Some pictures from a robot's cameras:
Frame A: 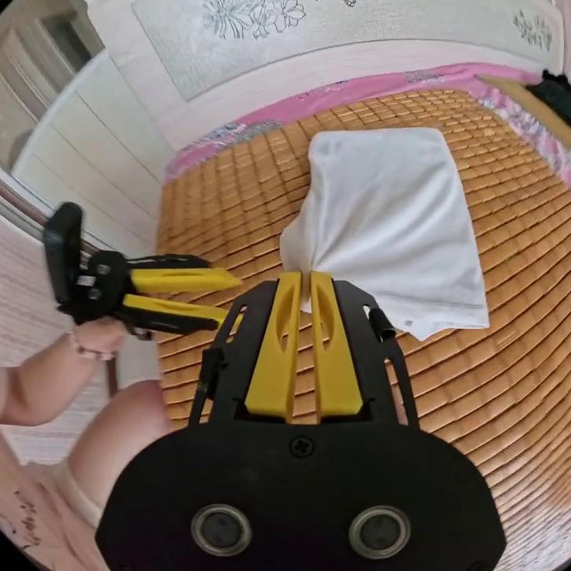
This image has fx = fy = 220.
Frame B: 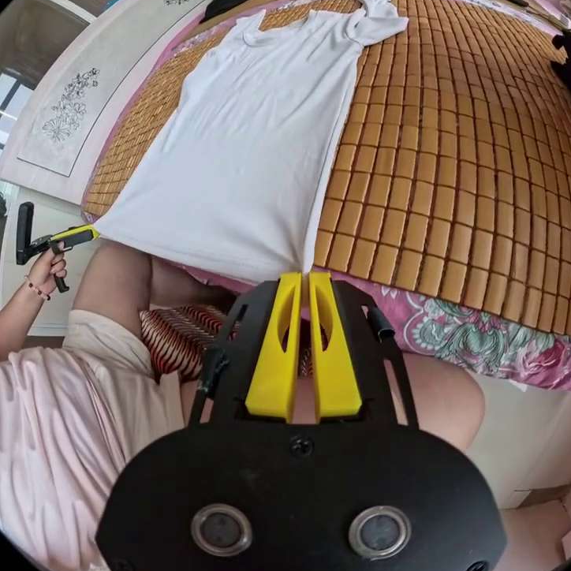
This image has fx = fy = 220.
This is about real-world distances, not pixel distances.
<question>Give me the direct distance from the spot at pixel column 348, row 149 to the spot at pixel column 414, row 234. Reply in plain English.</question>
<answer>12.9 centimeters or so.</answer>
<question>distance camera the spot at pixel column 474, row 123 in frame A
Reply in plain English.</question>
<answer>Around 28.8 centimeters.</answer>
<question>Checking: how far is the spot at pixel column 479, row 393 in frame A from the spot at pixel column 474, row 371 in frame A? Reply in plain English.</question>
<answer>The distance is about 2.9 centimeters.</answer>
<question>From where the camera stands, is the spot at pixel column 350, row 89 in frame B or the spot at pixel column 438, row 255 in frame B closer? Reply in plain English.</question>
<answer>The closer one is the spot at pixel column 438, row 255 in frame B.</answer>
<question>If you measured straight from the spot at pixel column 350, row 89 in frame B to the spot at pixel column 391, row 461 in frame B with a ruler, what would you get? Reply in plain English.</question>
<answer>It comes to 37.1 centimeters.</answer>
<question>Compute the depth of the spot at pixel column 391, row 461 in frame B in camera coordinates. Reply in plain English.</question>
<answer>4.0 centimeters.</answer>
